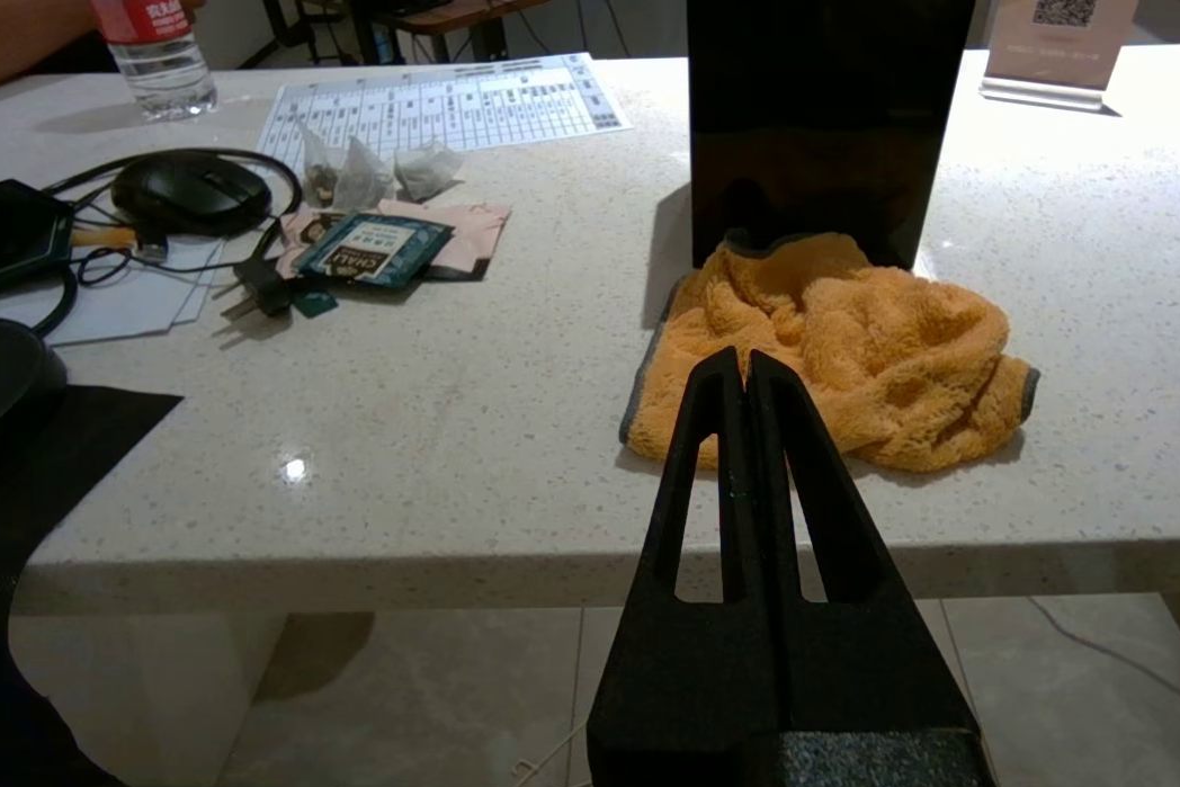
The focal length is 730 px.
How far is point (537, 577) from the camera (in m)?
0.294
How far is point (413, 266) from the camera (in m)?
0.428
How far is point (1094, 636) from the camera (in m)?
1.132
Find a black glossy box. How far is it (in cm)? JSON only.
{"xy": [825, 125], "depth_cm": 38.0}
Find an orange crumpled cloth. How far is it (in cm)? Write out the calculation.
Location: (848, 342)
Opposite edges: (651, 342), (1021, 359)
Apparent size = √((1021 − 651)² + (359 − 342)²) = 370 px
Actual size ≈ 17.7 cm
Distance from the camera = focal length × actual size ÷ apparent size = 730 × 17.7 ÷ 370 = 34.9 cm
